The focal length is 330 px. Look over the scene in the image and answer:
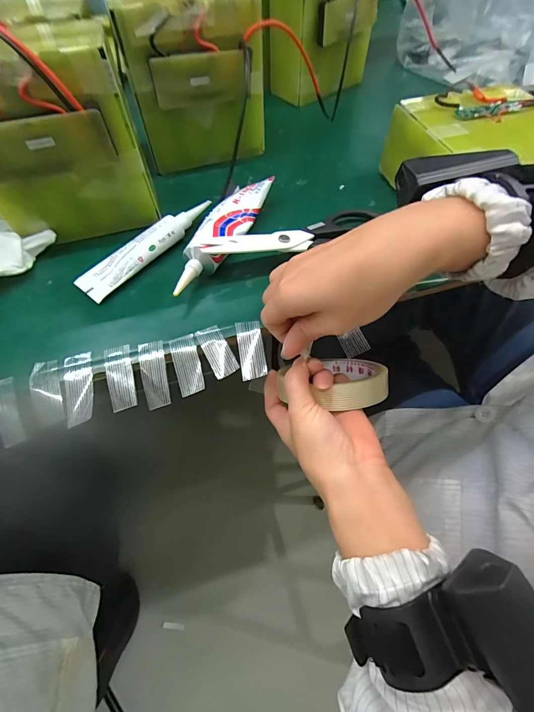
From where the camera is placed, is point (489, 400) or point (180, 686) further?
point (180, 686)

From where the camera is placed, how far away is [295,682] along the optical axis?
0.69m

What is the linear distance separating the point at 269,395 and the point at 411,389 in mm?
263

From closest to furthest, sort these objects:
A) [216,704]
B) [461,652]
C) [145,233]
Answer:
[461,652]
[145,233]
[216,704]

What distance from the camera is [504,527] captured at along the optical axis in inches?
10.95

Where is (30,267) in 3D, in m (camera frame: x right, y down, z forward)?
(-0.226, -0.085, 0.312)

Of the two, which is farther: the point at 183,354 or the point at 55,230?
the point at 55,230

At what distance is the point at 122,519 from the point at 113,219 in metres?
0.75

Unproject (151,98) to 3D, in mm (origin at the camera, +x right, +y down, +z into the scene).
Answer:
(-117, -261, 331)

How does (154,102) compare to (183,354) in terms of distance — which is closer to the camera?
(183,354)

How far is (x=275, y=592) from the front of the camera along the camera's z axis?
791mm

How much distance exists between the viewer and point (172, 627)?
761 mm

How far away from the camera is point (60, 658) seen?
1.244 ft

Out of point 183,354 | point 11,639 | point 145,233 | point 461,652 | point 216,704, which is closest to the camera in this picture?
point 461,652

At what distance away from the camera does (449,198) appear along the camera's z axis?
0.18 m

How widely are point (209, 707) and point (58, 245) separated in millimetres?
930

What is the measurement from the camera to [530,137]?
0.31 meters

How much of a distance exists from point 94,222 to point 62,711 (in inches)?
21.61

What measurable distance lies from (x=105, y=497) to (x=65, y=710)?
46.0cm

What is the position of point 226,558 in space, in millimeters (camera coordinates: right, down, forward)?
(-104, 517, 832)

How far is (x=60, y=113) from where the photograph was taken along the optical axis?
24.7 cm

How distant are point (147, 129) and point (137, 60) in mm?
58

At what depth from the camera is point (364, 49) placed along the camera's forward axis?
0.53 metres
